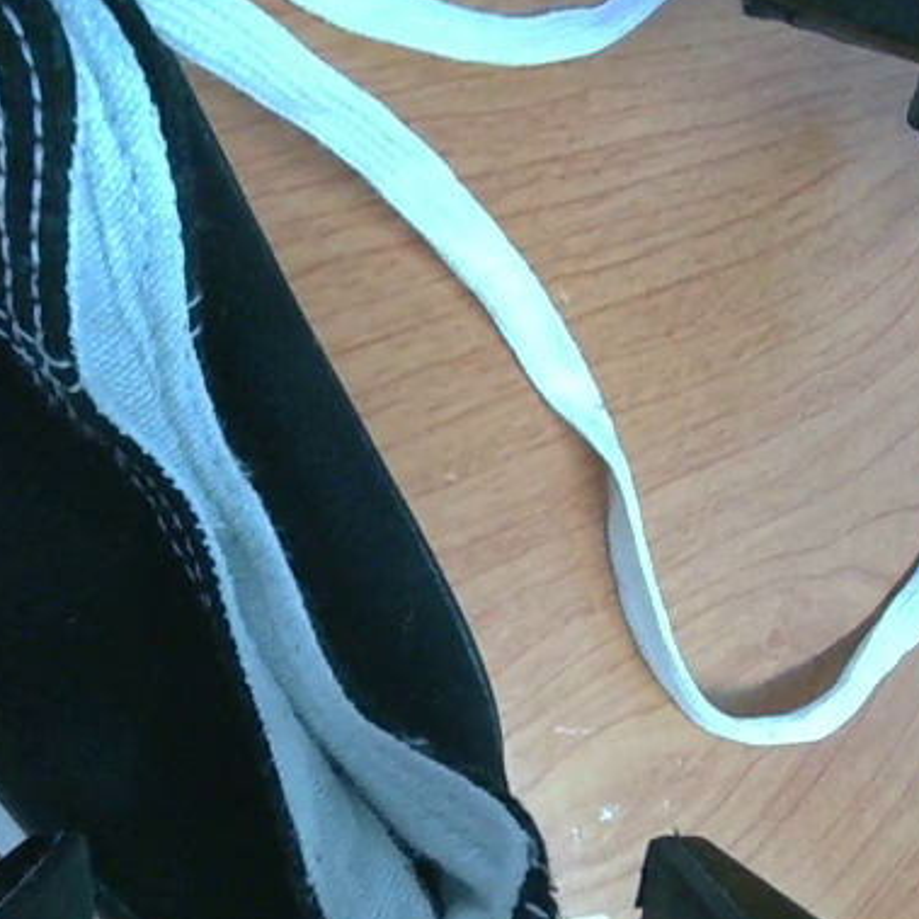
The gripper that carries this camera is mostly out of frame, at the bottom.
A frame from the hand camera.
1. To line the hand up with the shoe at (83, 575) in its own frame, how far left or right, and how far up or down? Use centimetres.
It's 2.9 centimetres to the left and 2.8 centimetres up.
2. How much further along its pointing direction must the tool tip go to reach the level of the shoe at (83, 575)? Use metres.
It's 0.015 metres.
